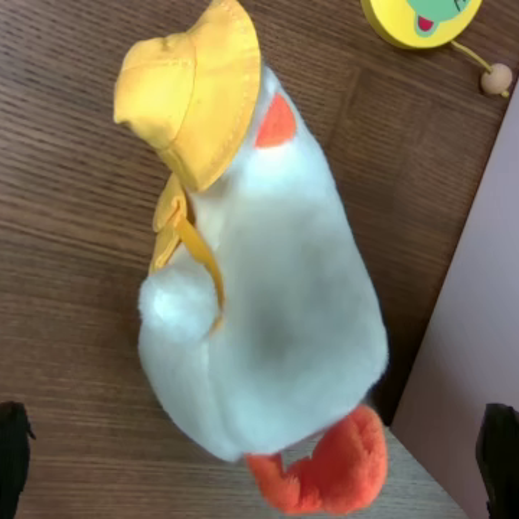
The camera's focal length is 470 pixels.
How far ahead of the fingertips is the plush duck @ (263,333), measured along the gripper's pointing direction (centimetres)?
3.1 centimetres
